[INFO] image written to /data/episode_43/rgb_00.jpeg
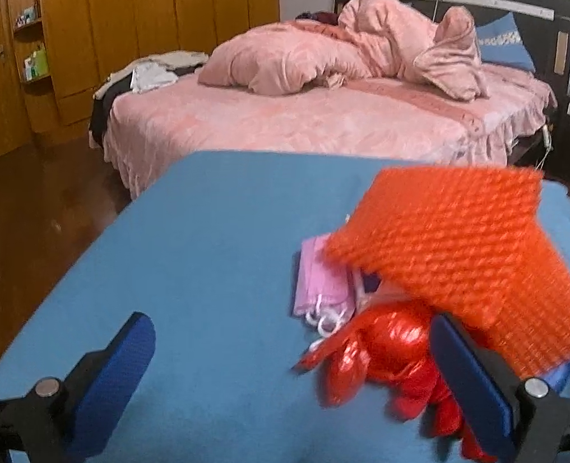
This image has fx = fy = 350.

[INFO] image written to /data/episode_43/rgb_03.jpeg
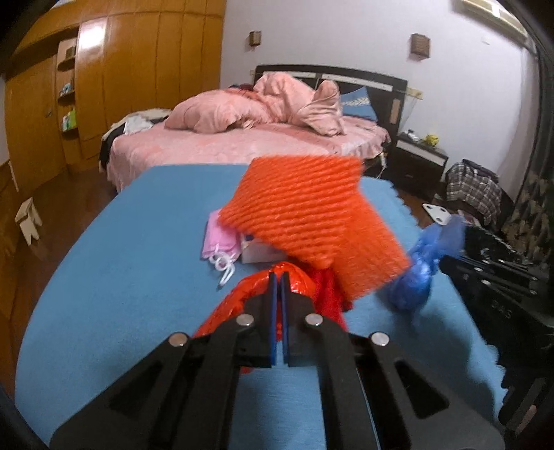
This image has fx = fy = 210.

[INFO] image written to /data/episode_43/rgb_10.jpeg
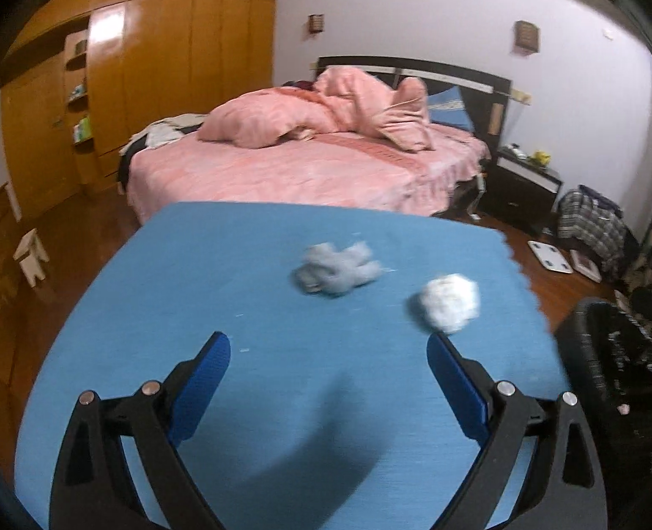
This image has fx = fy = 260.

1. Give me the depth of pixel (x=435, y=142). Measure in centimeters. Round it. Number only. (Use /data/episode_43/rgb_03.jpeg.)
147
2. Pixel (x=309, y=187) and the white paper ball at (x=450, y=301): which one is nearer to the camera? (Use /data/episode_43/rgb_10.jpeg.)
white paper ball at (x=450, y=301)
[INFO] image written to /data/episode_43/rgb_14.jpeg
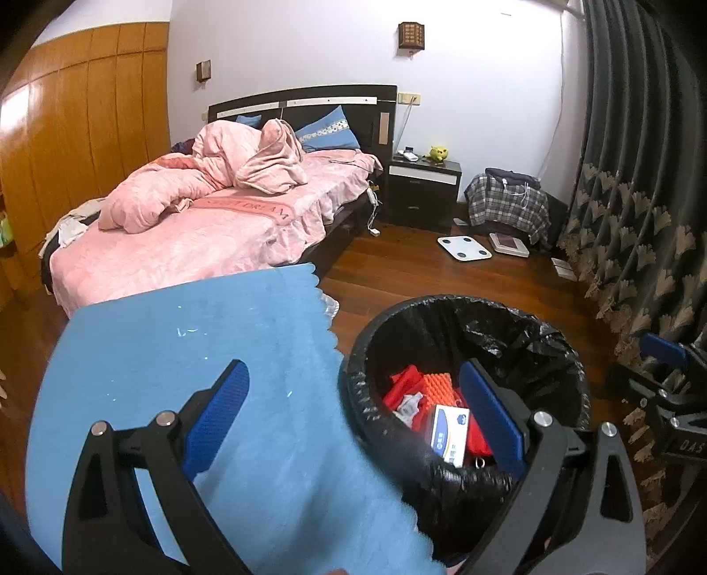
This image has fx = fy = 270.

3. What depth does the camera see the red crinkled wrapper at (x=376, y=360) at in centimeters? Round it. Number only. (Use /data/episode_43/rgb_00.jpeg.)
19
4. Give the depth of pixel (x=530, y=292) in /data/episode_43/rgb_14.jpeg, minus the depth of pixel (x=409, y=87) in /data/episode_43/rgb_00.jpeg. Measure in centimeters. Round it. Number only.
26
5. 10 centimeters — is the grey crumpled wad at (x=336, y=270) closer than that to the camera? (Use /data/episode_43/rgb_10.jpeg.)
No.
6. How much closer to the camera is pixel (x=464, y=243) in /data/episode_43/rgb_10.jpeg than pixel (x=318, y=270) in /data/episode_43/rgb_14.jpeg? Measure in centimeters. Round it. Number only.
93
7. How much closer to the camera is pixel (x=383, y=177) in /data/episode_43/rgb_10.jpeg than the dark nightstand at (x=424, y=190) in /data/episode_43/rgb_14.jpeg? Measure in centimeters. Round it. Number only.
100
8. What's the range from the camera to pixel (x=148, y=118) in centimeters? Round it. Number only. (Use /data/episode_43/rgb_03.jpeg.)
123
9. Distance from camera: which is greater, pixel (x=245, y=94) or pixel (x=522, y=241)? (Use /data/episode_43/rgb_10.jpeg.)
pixel (x=522, y=241)
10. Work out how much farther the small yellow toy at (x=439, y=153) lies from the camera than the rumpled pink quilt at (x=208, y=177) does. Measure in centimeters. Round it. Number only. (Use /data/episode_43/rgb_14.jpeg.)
66
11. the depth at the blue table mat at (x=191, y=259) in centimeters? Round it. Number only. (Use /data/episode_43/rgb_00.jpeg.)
32
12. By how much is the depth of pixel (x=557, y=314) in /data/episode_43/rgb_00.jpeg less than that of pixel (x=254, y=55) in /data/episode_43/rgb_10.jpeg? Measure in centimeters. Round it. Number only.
224
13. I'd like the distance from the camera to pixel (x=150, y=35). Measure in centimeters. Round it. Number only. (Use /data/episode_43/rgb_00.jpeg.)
247
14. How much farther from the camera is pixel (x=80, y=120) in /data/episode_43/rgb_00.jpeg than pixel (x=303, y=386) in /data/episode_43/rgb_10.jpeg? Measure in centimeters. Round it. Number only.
226
